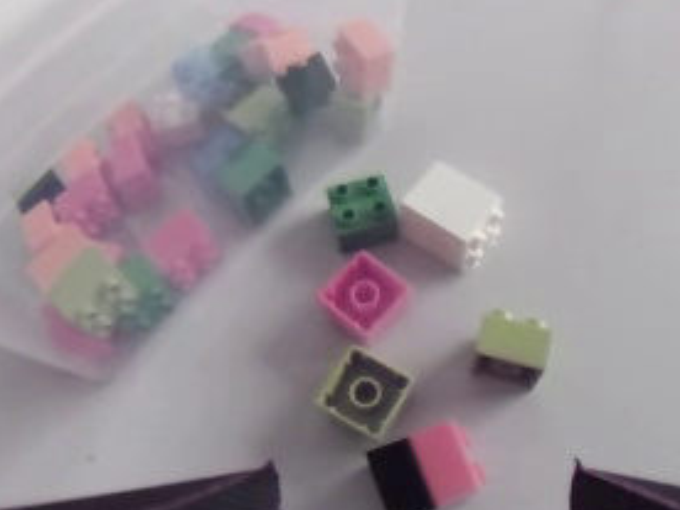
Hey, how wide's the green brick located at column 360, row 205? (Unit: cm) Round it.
roughly 3 centimetres
